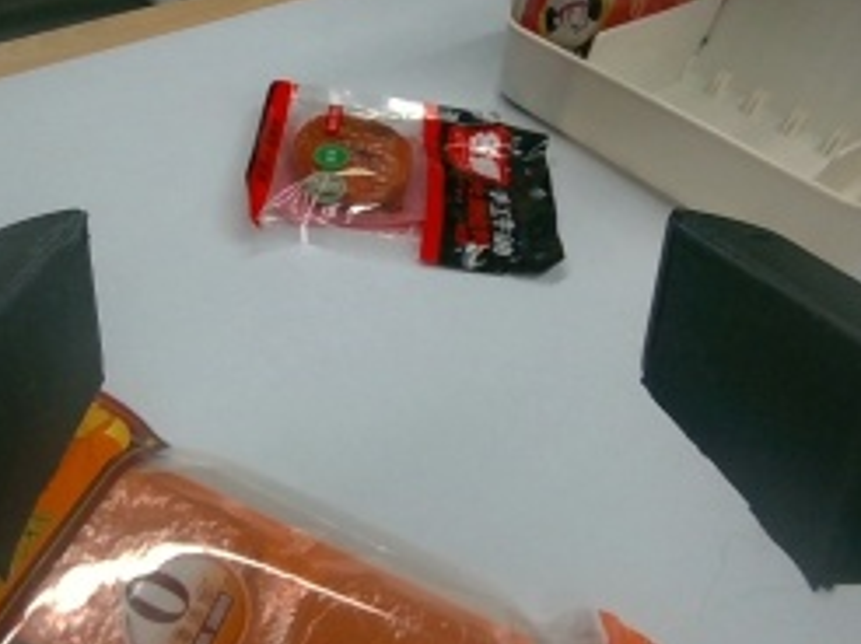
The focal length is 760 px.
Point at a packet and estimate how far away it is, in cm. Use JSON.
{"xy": [386, 166], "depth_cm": 37.0}
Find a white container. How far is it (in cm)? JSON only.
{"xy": [799, 99], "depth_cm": 44.0}
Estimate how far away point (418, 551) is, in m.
0.25
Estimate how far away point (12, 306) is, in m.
0.08
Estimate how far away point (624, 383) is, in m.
0.31
